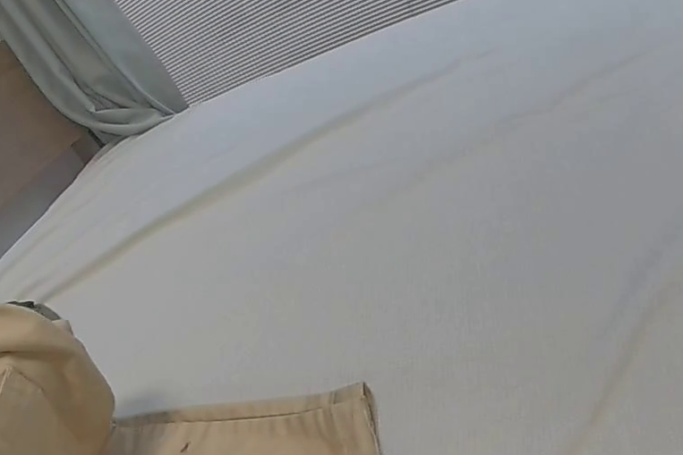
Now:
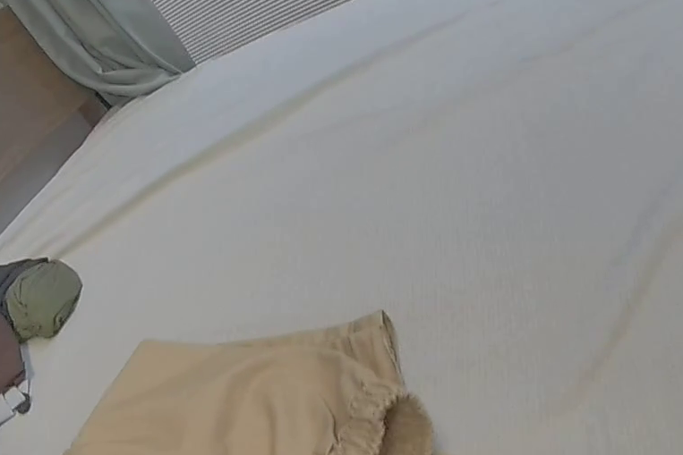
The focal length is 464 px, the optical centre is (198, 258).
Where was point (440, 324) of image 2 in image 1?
[422, 397]
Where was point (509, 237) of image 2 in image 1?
[494, 306]
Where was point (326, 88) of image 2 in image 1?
[315, 138]
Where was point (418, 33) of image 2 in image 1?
[408, 85]
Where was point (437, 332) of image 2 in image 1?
[418, 406]
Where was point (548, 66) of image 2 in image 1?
[536, 124]
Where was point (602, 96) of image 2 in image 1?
[591, 157]
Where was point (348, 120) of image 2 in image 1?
[336, 174]
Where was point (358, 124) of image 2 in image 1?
[346, 179]
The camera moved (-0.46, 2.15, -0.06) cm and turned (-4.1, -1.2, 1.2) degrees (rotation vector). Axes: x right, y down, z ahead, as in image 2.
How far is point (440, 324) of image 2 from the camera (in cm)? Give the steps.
In image 1: (422, 397)
Lens distortion: too large to triangulate
Estimated depth ≈ 25.2 cm
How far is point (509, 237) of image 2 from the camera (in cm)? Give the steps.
In image 1: (494, 306)
Lens distortion: too large to triangulate
Estimated depth ≈ 26.4 cm
